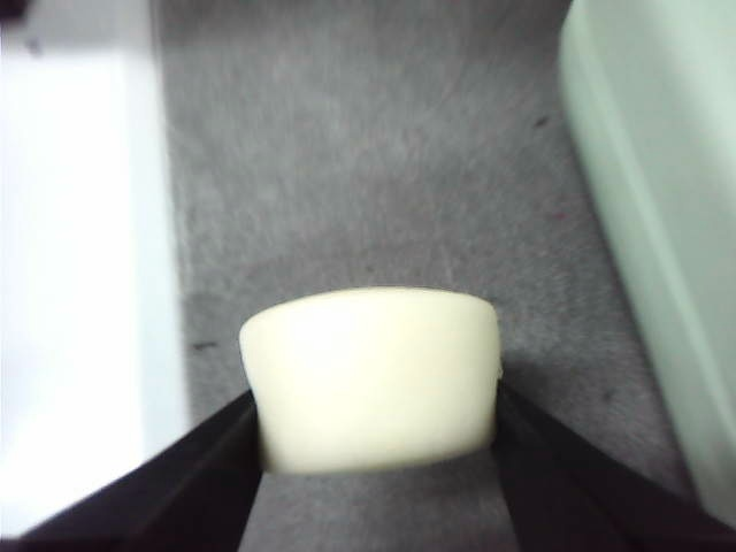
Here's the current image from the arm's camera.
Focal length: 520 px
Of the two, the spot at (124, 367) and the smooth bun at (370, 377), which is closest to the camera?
The smooth bun at (370, 377)

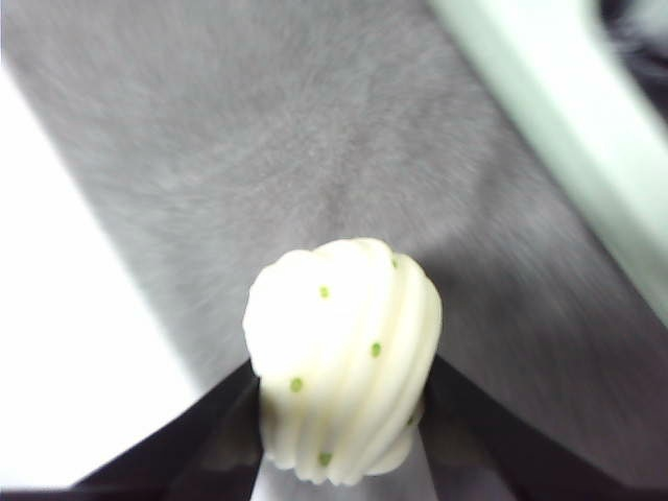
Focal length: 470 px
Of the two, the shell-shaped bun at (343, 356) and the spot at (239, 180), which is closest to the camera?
The shell-shaped bun at (343, 356)

